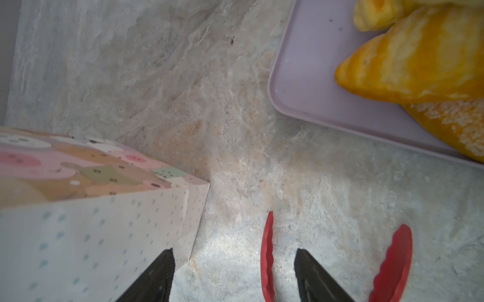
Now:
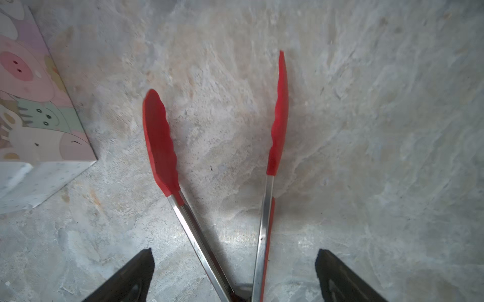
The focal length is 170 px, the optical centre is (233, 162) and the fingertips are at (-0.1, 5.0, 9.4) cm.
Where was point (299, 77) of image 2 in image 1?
[414, 238]
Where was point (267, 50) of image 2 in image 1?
[384, 202]
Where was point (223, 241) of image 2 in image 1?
out of view
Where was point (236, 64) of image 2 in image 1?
[348, 202]
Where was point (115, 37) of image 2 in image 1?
[237, 141]
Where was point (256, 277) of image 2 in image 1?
out of view
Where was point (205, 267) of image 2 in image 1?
out of view
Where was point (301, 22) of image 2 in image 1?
[427, 188]
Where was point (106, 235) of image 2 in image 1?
[197, 296]
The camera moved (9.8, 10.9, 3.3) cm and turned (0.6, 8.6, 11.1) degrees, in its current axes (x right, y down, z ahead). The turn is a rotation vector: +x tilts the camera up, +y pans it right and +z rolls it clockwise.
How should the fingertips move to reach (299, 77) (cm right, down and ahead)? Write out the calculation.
Match in image 1: (414, 238)
Lens distortion: small, but non-square pixels can throw off triangulation
Depth ≈ 15.4 cm
Right of the camera ≈ 6.1 cm
Down from the camera ≈ -7.3 cm
Offset = (right, down, depth) - fingertips = (6.1, -7.3, 15.4) - (-0.1, 5.0, 9.4) = (6.2, -12.3, 6.0) cm
Is that point where the fingertips would close? no
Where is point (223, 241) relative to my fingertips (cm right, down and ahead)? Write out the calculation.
Match in image 1: out of view, so can't triangulate
Depth ≈ 17.0 cm
Right of the camera ≈ -1.0 cm
Down from the camera ≈ 7.3 cm
Offset = (right, down, depth) - fingertips = (-1.0, 7.3, 17.0) - (-0.1, 5.0, 9.4) = (-0.9, 2.3, 7.6) cm
Is that point where the fingertips would close? no
